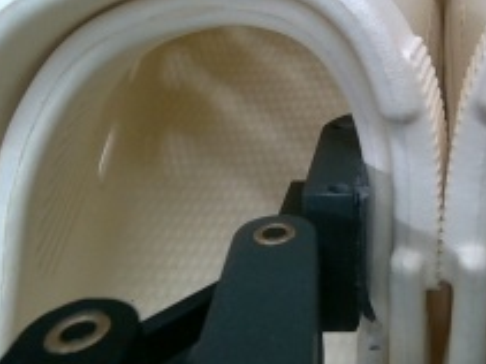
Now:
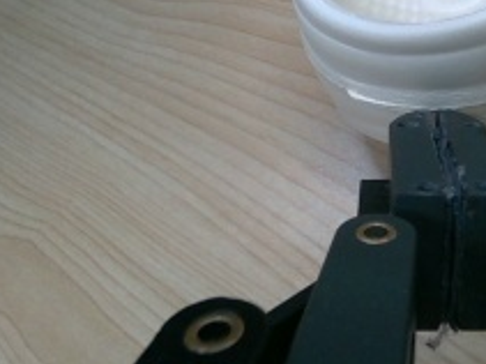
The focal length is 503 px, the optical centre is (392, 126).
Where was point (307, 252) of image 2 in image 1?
out of view
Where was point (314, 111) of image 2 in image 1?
hidden
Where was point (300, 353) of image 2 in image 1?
on the gripper
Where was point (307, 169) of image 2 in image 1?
hidden
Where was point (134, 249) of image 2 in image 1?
out of view
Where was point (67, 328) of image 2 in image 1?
out of view
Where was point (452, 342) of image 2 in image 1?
out of view
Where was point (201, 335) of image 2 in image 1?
on the gripper
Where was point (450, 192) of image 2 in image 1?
on the gripper
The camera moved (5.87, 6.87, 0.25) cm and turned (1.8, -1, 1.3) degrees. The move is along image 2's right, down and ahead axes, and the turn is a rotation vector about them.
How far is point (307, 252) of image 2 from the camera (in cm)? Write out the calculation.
Match in image 1: out of view, so can't triangulate
Estimated depth ≈ 14.9 cm
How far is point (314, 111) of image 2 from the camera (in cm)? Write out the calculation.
Match in image 1: hidden, so can't triangulate
Estimated depth ≈ 17.4 cm
